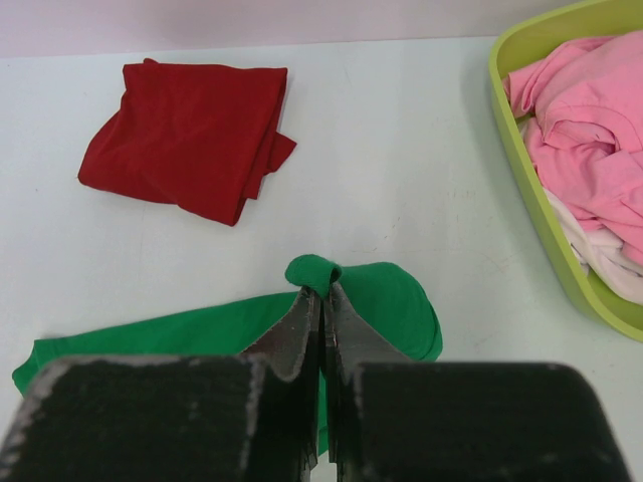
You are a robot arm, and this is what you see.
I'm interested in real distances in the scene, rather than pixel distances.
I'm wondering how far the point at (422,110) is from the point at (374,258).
20.3 cm
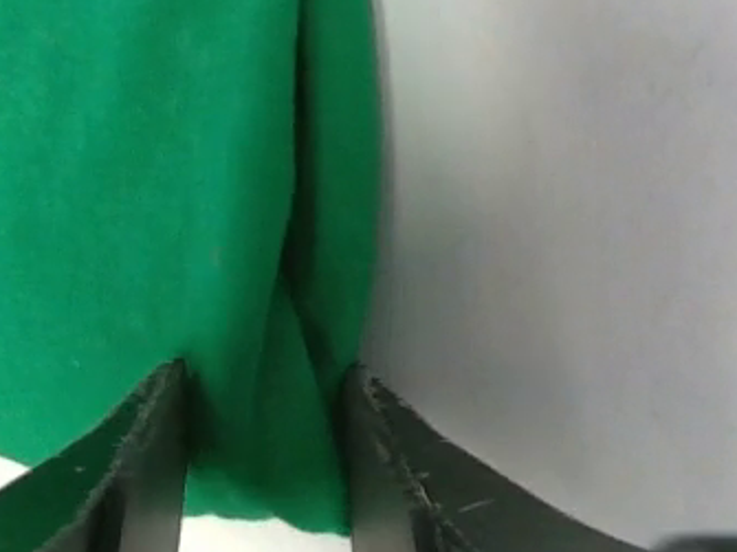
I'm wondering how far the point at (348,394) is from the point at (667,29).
7.0 cm
